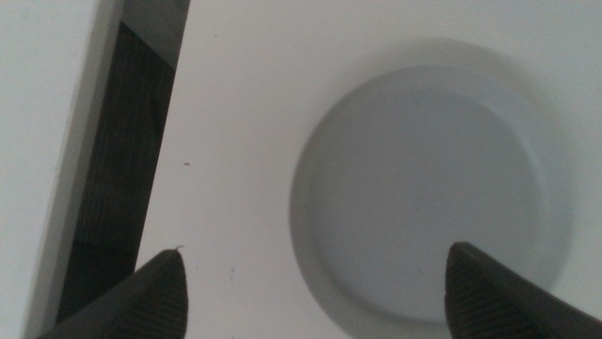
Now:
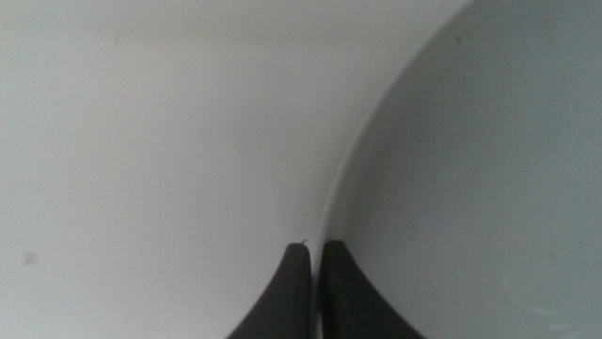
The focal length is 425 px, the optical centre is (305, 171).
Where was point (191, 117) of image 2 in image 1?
[265, 121]
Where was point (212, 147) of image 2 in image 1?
[271, 136]
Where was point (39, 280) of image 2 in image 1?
[178, 184]
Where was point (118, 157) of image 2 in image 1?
[229, 133]
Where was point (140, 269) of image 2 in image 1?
[225, 189]
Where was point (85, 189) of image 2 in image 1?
[212, 145]
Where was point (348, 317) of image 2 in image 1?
on the gripper
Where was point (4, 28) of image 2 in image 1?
[199, 71]
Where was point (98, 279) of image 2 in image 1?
[205, 189]
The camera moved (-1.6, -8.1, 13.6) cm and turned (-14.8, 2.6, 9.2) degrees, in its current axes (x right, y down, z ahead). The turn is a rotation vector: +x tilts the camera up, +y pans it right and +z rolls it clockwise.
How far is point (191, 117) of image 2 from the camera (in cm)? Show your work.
In image 1: (265, 121)
Lens distortion: small
Without the rotation = (265, 121) rotated by (14.8, -2.6, -9.2) degrees = (225, 13)
Disparity in y = 13 - 117 = -104 px
Pixels from centre = 13 - 171 = -158 px
Depth = (focal length · move down - pixels from centre · move ahead) / disparity = (425 · (-8.1) - (-158) · 13.6) / (-104) = (-3442.5 - (-2148.8)) / (-104) = -1293.7 / (-104) = 12.4 cm
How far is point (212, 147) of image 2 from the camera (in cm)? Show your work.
In image 1: (271, 136)
Lens distortion: small
Without the rotation = (271, 136) rotated by (14.8, -2.6, -9.2) degrees = (234, 28)
Disparity in y = 28 - 147 = -119 px
Pixels from centre = 28 - 171 = -143 px
Depth = (focal length · move down - pixels from centre · move ahead) / disparity = (425 · (-8.1) - (-143) · 13.6) / (-119) = (-3442.5 - (-1944.8)) / (-119) = -1497.7 / (-119) = 12.6 cm
